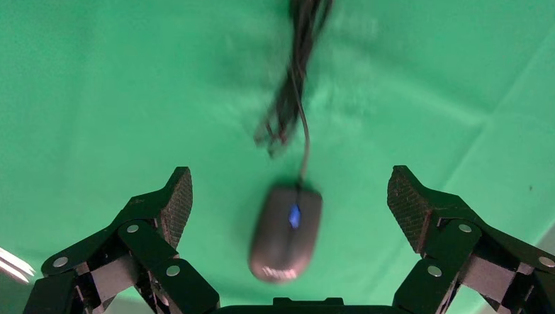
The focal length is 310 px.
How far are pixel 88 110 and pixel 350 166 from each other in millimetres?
224

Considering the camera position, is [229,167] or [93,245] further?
[229,167]

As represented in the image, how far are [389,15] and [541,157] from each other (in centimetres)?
21.8

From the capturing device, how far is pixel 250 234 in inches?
11.54

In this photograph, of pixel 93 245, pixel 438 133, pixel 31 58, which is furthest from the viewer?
pixel 438 133

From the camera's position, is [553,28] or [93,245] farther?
[553,28]

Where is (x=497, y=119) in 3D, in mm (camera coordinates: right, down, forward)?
(206, -35, 290)

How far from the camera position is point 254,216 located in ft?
0.94

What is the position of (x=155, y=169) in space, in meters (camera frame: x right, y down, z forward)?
(-0.103, 0.010, 0.259)

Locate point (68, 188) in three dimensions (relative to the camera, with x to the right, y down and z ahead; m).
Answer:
(-0.180, 0.028, 0.261)

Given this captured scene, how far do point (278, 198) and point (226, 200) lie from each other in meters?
0.05

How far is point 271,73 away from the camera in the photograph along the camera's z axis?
0.25m

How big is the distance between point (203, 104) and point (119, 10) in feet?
0.29

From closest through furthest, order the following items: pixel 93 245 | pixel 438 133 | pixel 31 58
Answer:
pixel 93 245 < pixel 31 58 < pixel 438 133

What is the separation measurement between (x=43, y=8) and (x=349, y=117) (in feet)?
0.81

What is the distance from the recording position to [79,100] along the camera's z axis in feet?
0.78

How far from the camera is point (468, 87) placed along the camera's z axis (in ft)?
0.91

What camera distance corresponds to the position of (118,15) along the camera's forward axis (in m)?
0.22

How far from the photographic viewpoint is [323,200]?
29.1 cm

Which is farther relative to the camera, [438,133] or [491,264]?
[438,133]

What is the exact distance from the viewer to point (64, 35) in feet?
0.73

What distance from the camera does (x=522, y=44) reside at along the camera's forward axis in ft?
0.89

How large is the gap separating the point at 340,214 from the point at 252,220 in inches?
3.33
